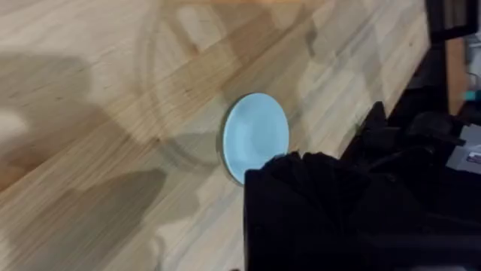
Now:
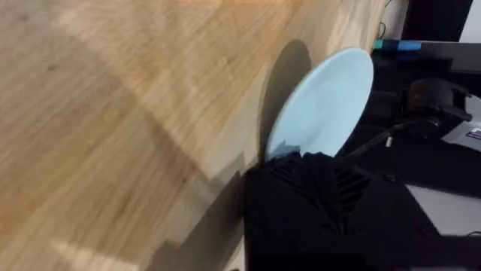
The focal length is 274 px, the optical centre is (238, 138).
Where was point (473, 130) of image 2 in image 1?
[470, 155]
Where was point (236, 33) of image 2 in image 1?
[190, 79]
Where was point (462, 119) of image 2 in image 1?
[454, 143]
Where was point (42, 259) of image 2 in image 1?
[94, 144]
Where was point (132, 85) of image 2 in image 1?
[131, 95]
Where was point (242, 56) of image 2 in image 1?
[195, 89]
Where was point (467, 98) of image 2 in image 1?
[465, 127]
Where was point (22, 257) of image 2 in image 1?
[89, 140]
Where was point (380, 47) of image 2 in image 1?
[473, 98]
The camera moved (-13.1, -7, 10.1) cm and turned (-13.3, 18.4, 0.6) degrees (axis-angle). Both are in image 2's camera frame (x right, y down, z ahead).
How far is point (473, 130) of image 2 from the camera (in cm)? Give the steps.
Match in image 1: (470, 155)
Lens distortion: small
With the camera's turn undone = (470, 155) rotated by (13.3, -18.4, -0.6) degrees = (349, 91)
Disparity in x = 349 - 473 = -124 px
Pixels from centre = 349 - 238 = 111 px
Depth = (focal length * move right - pixels from centre * move ahead) / disparity = (274 * (-13.1) - 111 * 10.1) / (-124) = (-3589.4 - 1121.1) / (-124) = -4710.5 / (-124) = 38.0 cm
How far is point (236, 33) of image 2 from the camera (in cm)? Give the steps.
Match in image 1: (190, 79)
Lens distortion: small
With the camera's turn undone = (190, 79) rotated by (13.3, -18.4, -0.6) degrees = (79, -4)
Disparity in x = 79 - 236 = -157 px
Pixels from centre = 79 - 238 = -159 px
Depth = (focal length * move right - pixels from centre * move ahead) / disparity = (274 * (-13.1) - (-159) * 10.1) / (-157) = (-3589.4 - (-1605.9)) / (-157) = -1983.5 / (-157) = 12.6 cm
